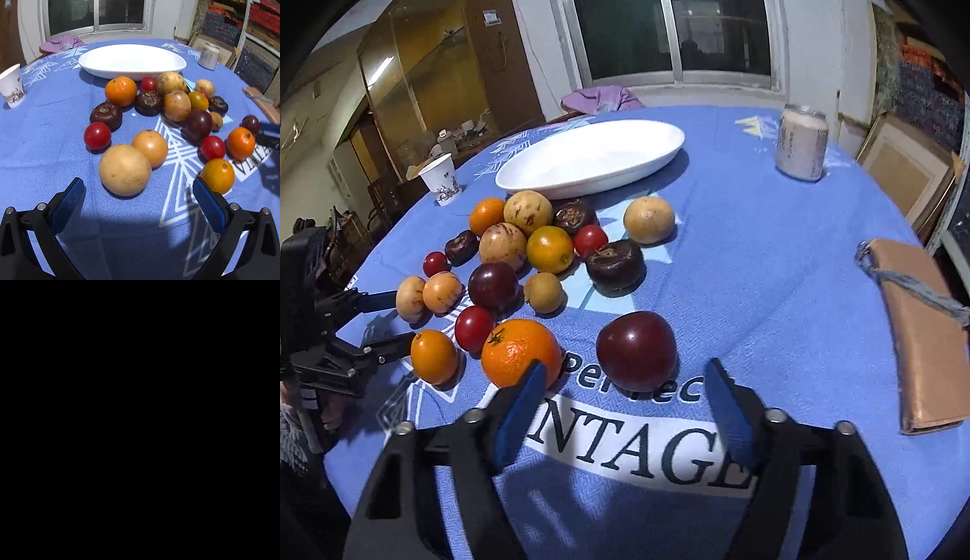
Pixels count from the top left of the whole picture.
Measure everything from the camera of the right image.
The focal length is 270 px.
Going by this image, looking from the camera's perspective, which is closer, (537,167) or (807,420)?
(807,420)

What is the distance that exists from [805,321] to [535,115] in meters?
1.64

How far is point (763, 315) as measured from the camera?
0.493 ft

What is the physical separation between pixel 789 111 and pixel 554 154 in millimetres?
352

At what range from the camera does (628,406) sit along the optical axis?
0.428 feet

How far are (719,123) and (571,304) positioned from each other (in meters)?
0.46

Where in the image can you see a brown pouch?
(923, 345)

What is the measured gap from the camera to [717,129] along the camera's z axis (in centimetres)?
38.8

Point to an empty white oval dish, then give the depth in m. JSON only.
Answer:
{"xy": [590, 155], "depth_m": 0.361}

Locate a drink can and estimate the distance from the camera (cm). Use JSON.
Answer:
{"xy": [802, 142], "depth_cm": 21.6}

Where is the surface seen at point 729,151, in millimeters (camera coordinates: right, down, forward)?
(148, -206, 323)

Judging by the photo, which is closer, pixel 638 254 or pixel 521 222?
pixel 638 254

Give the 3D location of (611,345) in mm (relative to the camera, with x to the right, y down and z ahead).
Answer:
(-7, 24, 121)

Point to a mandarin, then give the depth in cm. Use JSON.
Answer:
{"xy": [519, 353], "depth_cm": 12.3}

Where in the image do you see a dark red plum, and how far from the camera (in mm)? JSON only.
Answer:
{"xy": [636, 349], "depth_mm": 116}

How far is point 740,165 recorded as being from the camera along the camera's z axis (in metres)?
0.29

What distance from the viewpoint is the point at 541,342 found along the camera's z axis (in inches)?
5.16

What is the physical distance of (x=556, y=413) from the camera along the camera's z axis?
13.3 cm

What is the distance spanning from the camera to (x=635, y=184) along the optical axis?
11.11 inches

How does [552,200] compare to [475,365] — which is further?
[552,200]

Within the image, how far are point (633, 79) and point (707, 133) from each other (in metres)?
1.22

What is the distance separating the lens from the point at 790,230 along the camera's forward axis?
19.6cm
